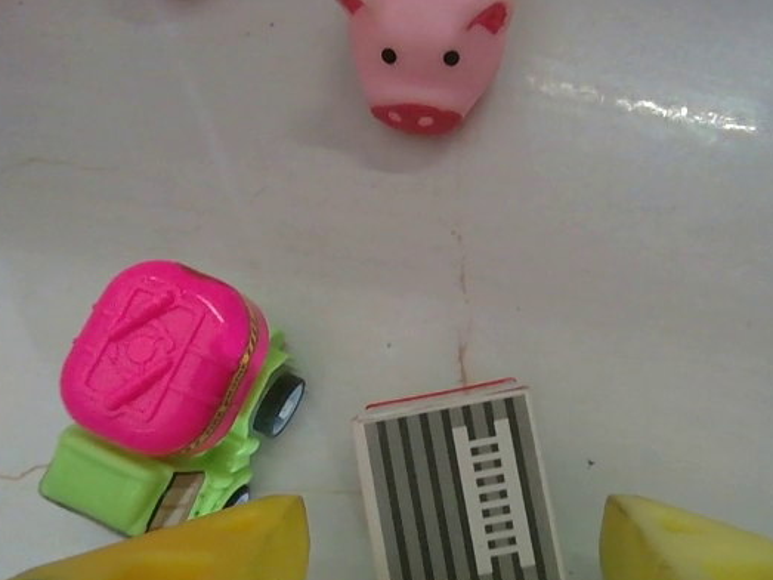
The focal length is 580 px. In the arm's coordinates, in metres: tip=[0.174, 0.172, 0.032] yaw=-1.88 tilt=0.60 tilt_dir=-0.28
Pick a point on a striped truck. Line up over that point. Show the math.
Striped truck: pixel (458, 518)
Spot straight below the gripper: (456, 526)
Offset right in the picture ≈ 0.000 m
Offset up in the picture ≈ 0.004 m
Picture right, in the arm's axes = (cos(yaw), sin(yaw)) = (cos(-1.88), sin(-1.88)) = (-0.304, -0.953)
Picture up, in the arm's axes = (-sin(yaw), cos(yaw)) = (0.953, -0.304)
Move = offset right · picture right + offset up · picture up = 0.000 · (-0.304, -0.953) + 0.004 · (0.953, -0.304) = (0.004, -0.001) m
Goal = tip + move = (0.174, 0.172) + (0.004, -0.001) = (0.178, 0.171) m
Distance to move = √(0.004² + (-0.001)²) = 0.004 m
Lined up before moving (within 0.02 m)? 0.004 < 0.02, so yes
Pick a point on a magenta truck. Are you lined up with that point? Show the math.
Magenta truck: pixel (163, 385)
Spot straight below the gripper: (456, 526)
Offset right in the picture ≈ -0.044 m
Offset up in the picture ≈ 0.022 m
Picture right, in the arm's axes = (cos(yaw), sin(yaw)) = (cos(-1.88), sin(-1.88)) = (-0.304, -0.953)
Picture up, in the arm's axes = (-sin(yaw), cos(yaw)) = (0.953, -0.304)
Move = offset right · picture right + offset up · picture up = -0.044 · (-0.304, -0.953) + 0.022 · (0.953, -0.304) = (0.034, 0.035) m
Goal = tip + move = (0.174, 0.172) + (0.034, 0.035) = (0.208, 0.207) m
Distance to move = √(0.034² + 0.035²) = 0.049 m
Lined up (within 0.02 m)? 0.049 ≥ 0.02, so no
